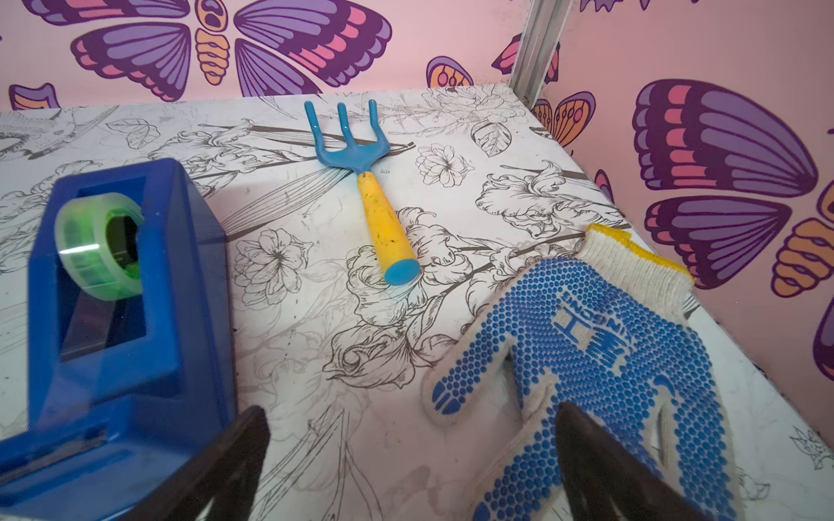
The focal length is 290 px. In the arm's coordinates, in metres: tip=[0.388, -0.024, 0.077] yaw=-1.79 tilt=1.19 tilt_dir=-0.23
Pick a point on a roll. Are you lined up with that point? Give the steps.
Roll: at (97, 221)
Where the gripper would land if it went straight down: (406, 461)
Offset right in the picture: about -0.136 m
Offset up in the picture: about 0.066 m
Picture right, in the arm's axes = (cos(yaw), sin(yaw)) = (cos(-1.79), sin(-1.79)) = (-0.217, -0.976)
Picture up, in the arm's axes = (-sin(yaw), cos(yaw)) = (0.976, -0.217)
Move = offset right * picture right + offset up * picture up = -0.136 * (-0.217, -0.976) + 0.066 * (0.976, -0.217) = (0.094, 0.118) m
New position = tip + move = (0.388, -0.024) + (0.094, 0.118) = (0.482, 0.094) m
Distance to move = sqrt(0.094^2 + 0.118^2) = 0.151 m
Lined up (within 0.02 m)? 0.151 >= 0.02, so no
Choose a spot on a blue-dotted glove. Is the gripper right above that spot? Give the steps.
Blue-dotted glove: at (589, 321)
Where the gripper would land if it went straight down: (406, 461)
Offset right in the picture: about 0.117 m
Offset up in the picture: about 0.073 m
Picture right, in the arm's axes = (cos(yaw), sin(yaw)) = (cos(-1.79), sin(-1.79)) = (-0.217, -0.976)
Picture up, in the arm's axes = (-sin(yaw), cos(yaw)) = (0.976, -0.217)
Move = offset right * picture right + offset up * picture up = 0.117 * (-0.217, -0.976) + 0.073 * (0.976, -0.217) = (0.046, -0.130) m
New position = tip + move = (0.388, -0.024) + (0.046, -0.130) = (0.434, -0.154) m
Distance to move = sqrt(0.046^2 + (-0.130)^2) = 0.138 m
Lined up (within 0.02 m)? 0.138 >= 0.02, so no
